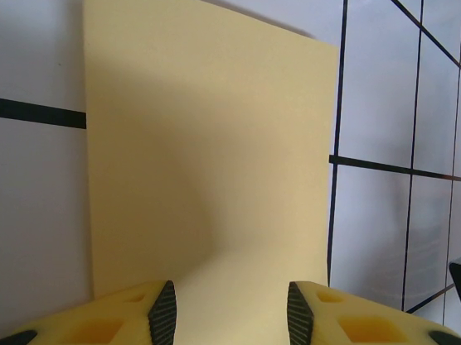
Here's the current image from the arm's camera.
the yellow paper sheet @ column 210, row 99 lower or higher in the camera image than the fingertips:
Higher.
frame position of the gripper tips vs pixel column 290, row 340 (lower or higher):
Higher.
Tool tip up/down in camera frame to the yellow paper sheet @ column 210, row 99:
Up.
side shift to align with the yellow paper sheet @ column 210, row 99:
7 mm to the left.
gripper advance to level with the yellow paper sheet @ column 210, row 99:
37 mm.
